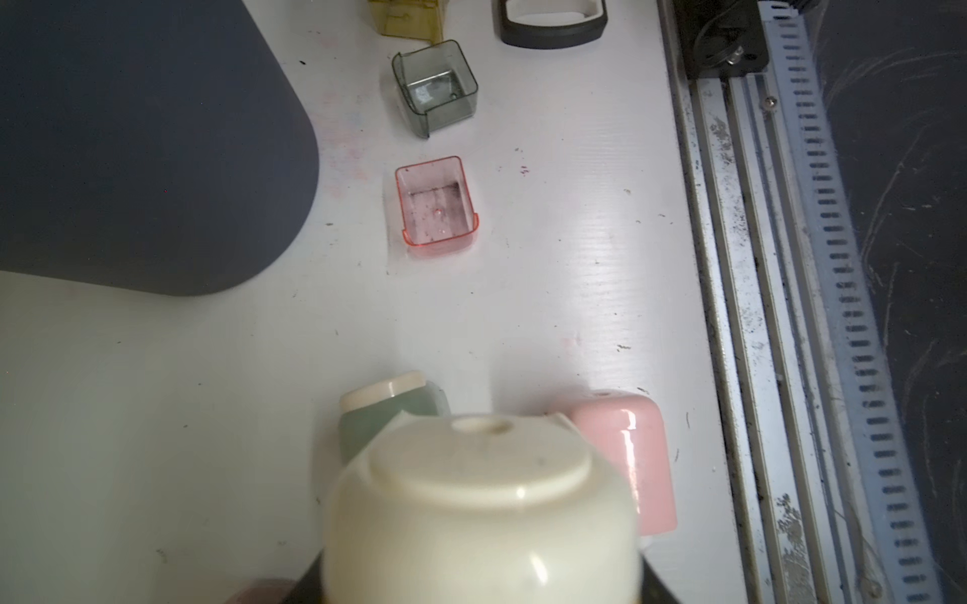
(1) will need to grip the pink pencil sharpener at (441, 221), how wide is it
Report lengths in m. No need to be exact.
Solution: Around 0.06 m
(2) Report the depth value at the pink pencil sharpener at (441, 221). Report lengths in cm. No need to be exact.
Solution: Around 27 cm
